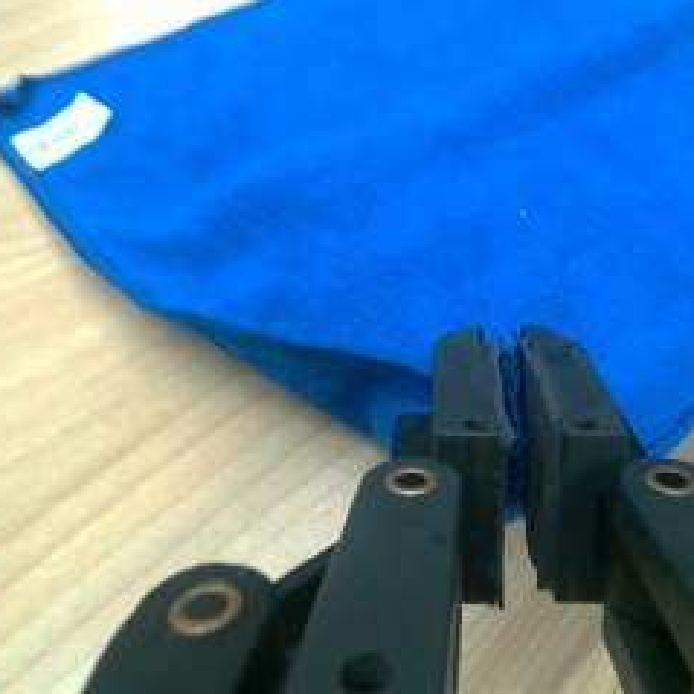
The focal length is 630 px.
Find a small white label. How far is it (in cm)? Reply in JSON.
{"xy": [53, 140], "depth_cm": 23.1}
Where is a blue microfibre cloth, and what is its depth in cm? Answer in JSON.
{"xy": [378, 172], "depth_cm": 21.7}
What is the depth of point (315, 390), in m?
0.171
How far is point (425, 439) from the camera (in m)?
0.089
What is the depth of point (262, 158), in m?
0.222
